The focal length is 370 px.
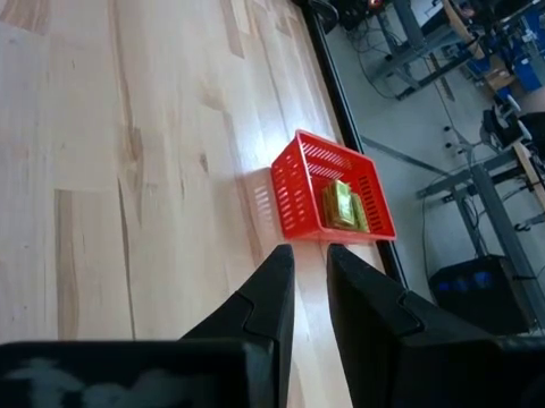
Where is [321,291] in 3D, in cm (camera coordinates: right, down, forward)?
(5.3, 9.5, 39.9)

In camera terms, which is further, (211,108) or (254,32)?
(254,32)

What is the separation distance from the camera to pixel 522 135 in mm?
2923

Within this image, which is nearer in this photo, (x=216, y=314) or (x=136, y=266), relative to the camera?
(x=216, y=314)

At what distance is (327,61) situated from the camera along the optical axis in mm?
624

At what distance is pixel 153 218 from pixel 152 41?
0.620ft

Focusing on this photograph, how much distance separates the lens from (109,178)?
279mm

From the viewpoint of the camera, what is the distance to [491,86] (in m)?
3.87

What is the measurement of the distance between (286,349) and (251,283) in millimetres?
15

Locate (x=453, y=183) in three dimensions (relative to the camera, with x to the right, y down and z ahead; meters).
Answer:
(1.516, -0.175, 3.045)

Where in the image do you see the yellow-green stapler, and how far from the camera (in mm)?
[340,206], 436 mm

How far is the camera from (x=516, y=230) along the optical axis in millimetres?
2539

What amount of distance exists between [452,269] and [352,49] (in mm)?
2116

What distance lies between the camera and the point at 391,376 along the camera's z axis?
0.202 feet

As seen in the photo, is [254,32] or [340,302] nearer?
[340,302]

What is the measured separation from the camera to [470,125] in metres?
3.98

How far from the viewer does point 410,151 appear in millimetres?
3394

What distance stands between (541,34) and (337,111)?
4.23m
